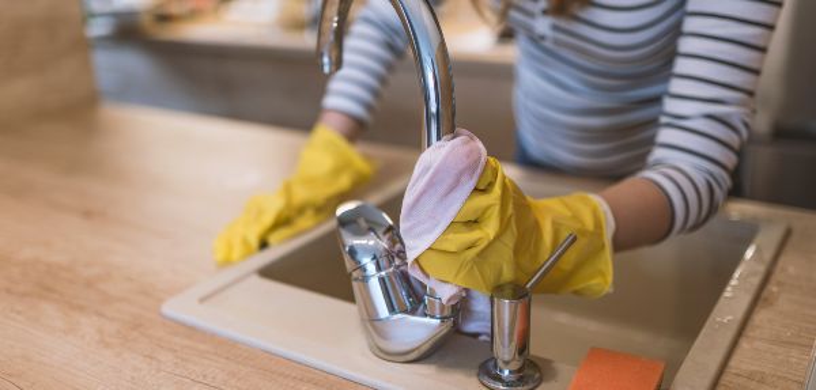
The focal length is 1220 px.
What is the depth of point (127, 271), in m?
1.577
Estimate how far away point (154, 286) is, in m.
1.526
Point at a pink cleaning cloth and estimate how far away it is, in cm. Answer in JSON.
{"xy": [439, 200], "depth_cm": 119.1}
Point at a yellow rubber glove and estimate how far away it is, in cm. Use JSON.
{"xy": [521, 239], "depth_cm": 127.8}
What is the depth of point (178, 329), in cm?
140.9
